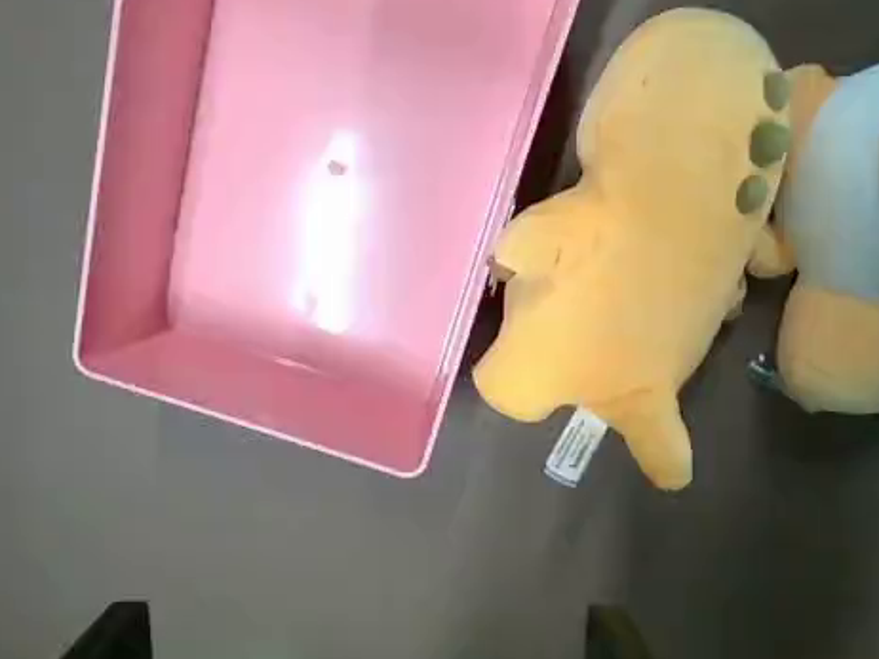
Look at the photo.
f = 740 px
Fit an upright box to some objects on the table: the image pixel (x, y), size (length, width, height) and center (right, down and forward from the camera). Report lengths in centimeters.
1. yellow plush toy: [623, 280]; [23.9, 15.7, 13.0]; [12.4, -4.9, 44.9] cm

